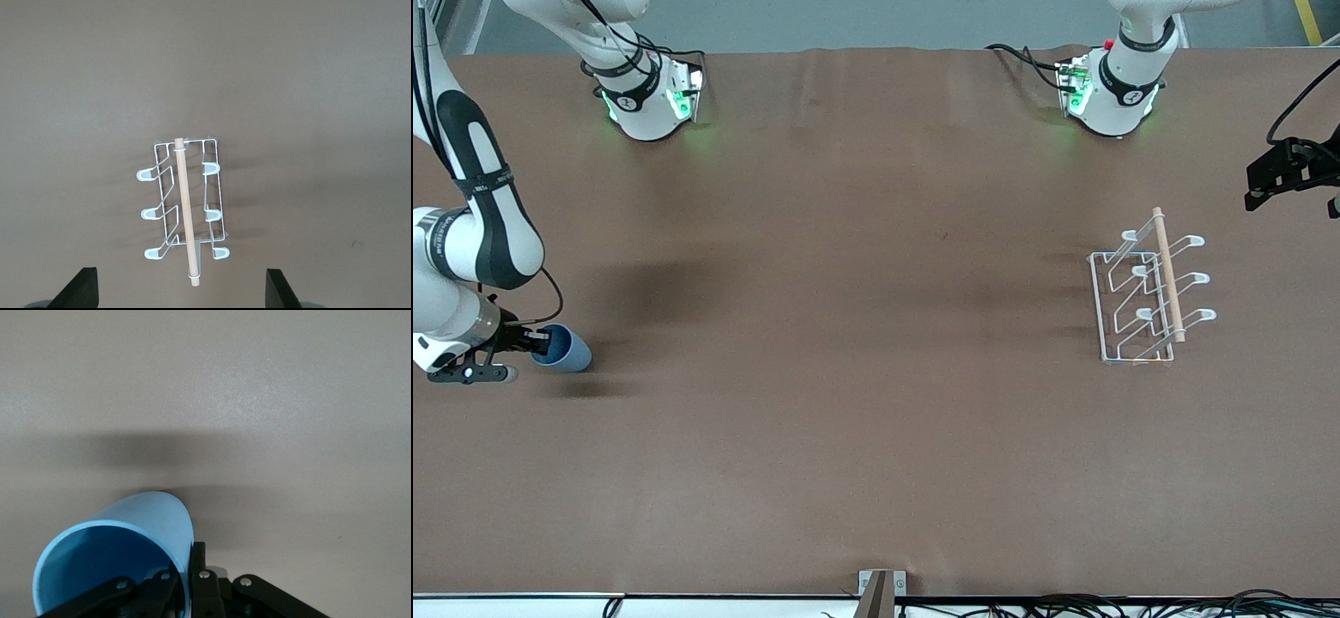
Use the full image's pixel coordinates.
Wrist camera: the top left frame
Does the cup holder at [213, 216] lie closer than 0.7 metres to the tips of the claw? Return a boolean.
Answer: True
